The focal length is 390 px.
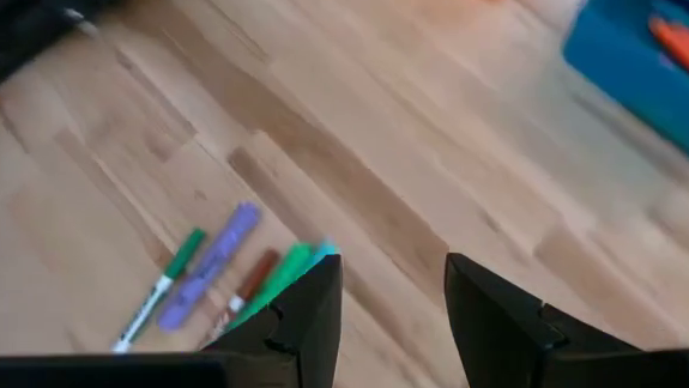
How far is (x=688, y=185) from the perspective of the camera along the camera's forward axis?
32.2 cm

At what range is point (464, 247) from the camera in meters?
0.325

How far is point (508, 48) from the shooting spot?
1.206 ft

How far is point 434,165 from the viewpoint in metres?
0.345

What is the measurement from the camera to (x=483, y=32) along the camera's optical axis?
14.72 inches

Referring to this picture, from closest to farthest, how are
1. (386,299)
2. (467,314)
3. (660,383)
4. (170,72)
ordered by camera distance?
(660,383) < (467,314) < (386,299) < (170,72)

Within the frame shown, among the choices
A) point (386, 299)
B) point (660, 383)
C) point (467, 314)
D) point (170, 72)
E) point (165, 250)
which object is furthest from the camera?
point (170, 72)

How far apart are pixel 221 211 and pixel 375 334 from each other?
172 millimetres

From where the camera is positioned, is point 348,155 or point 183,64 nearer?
point 348,155

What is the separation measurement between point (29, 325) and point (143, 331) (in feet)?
0.331

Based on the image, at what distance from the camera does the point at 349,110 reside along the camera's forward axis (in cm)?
36.5

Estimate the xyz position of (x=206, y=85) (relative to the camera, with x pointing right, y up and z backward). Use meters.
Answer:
(-0.133, 0.105, -0.384)

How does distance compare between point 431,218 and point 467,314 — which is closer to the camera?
point 467,314

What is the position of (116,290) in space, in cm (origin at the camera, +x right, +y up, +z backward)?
(-19.7, -8.4, -34.0)

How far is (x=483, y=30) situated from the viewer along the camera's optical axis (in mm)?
375

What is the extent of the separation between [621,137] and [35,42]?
564mm

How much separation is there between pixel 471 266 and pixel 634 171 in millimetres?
326

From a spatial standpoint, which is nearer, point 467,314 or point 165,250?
point 467,314

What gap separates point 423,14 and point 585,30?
145 millimetres

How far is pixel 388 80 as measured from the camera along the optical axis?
1.212 feet

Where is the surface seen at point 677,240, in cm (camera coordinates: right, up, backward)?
(27.9, -3.9, -31.2)

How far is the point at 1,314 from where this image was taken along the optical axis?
343 millimetres

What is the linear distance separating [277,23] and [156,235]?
23.4cm
